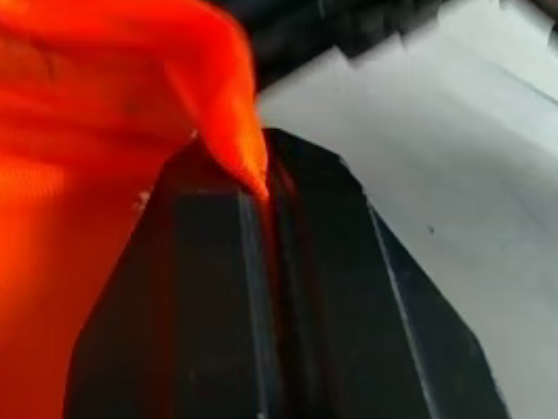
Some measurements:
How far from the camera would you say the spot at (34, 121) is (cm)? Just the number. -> 11.0
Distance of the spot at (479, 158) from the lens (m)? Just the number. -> 0.303
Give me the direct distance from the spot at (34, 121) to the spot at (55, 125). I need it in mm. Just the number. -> 3
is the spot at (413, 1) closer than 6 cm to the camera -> no
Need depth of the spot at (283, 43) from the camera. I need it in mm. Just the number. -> 118
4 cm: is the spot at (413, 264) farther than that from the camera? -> yes
